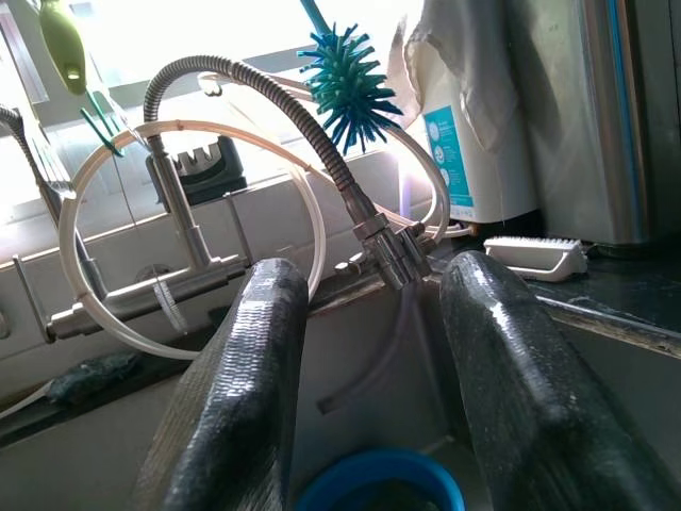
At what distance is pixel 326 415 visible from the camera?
444 millimetres

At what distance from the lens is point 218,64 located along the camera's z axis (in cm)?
30.8

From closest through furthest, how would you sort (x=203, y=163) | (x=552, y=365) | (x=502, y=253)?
1. (x=552, y=365)
2. (x=502, y=253)
3. (x=203, y=163)

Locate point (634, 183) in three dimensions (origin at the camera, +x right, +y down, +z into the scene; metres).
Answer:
(0.214, -0.052, 0.306)

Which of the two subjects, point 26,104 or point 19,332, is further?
point 19,332

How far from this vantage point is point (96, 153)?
1.181 ft

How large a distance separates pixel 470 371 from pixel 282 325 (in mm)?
38

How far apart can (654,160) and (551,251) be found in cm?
9.6

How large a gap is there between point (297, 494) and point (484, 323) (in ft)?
1.448

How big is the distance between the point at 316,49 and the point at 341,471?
397 mm

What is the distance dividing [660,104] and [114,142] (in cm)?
42.7

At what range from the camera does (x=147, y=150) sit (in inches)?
14.72

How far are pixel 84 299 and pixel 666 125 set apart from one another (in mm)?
472

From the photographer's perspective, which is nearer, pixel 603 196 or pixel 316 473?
pixel 603 196

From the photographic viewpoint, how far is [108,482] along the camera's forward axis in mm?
379

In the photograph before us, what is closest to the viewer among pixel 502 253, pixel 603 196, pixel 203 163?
pixel 603 196

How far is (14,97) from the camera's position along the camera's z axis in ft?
1.098

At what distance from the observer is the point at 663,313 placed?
238 mm

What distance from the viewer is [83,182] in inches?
14.22

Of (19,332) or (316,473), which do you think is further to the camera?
(316,473)

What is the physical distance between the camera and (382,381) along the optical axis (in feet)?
1.523

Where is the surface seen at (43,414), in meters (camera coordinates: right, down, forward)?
(-0.257, 0.138, 0.360)

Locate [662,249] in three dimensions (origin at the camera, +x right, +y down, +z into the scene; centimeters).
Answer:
(23.6, -0.3, 30.8)
